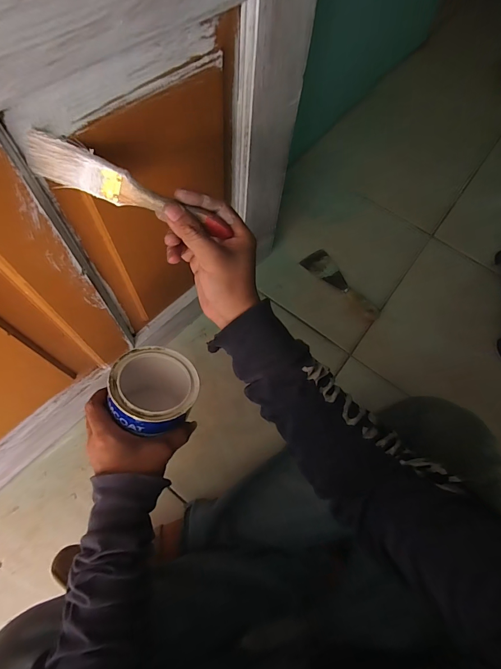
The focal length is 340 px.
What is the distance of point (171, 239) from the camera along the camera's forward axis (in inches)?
12.21

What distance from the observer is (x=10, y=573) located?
0.510 meters

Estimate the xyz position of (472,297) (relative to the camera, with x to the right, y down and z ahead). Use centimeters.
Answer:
(48.9, -8.0, 73.8)

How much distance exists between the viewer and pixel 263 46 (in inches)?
13.86

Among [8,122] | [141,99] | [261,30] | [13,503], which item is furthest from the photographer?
[13,503]

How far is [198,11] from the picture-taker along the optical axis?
28.3 cm

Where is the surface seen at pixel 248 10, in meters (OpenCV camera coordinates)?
(-0.002, -0.310, 0.321)

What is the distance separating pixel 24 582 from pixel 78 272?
485 mm

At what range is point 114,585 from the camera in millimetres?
293

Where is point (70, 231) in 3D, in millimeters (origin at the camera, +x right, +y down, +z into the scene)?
(-179, -103, 338)

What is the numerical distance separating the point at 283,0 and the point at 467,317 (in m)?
0.686

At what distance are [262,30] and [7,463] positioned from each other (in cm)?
65.5

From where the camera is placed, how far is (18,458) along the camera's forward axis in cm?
53.7

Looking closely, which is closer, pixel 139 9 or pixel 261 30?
pixel 139 9

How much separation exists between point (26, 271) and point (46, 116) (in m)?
0.134

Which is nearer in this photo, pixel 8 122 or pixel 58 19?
pixel 58 19

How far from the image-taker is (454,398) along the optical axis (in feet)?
2.614

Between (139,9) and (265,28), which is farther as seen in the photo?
(265,28)

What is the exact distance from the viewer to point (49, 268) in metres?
0.333

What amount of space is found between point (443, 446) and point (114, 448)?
1.270 feet

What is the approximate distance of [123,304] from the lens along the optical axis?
490mm

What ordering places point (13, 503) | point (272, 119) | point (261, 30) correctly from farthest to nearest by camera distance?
point (13, 503)
point (272, 119)
point (261, 30)

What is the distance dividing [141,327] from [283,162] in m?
0.353
